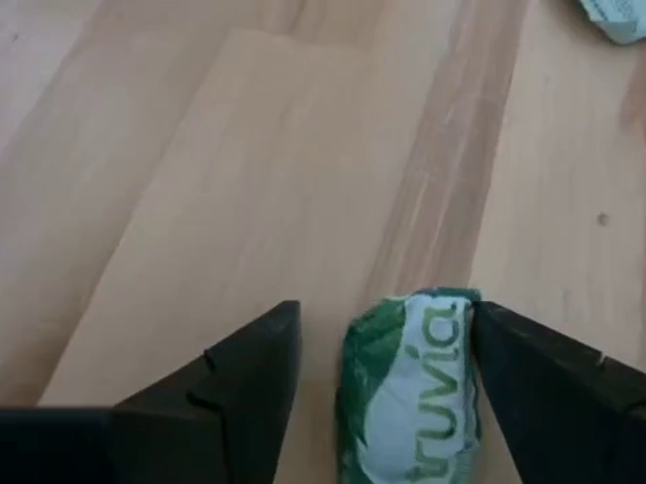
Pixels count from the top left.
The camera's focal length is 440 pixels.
Can you tell if the spot at pixel [450, 234] is more than 20 cm away from the camera? Reply YES or NO. Answer: NO
Can you tell if the spot at pixel [625, 278] is more than 6.2 cm away from the camera? Reply YES or NO. Answer: YES
Can you tell if the spot at pixel [564, 230] is more than 20 cm away from the camera? Reply YES or NO. Answer: NO
Can you tell if the spot at pixel [528, 97] is more than 20 cm away from the camera? Reply YES or NO. Answer: NO
Can you tell if the spot at pixel [561, 145] is more than 8 cm away from the camera? Reply YES or NO. Answer: YES
Can you tell if the spot at pixel [591, 284] is more than 6 cm away from the camera? Reply YES or NO. Answer: YES
